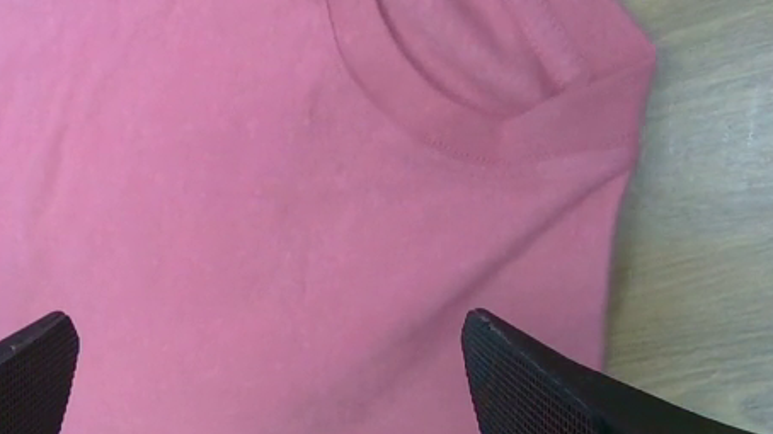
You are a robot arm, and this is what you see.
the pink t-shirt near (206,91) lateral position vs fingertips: 1.2 inches to the left
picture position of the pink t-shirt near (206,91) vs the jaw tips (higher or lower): higher
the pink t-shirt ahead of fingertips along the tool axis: 6.1 inches
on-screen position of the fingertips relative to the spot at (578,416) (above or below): above
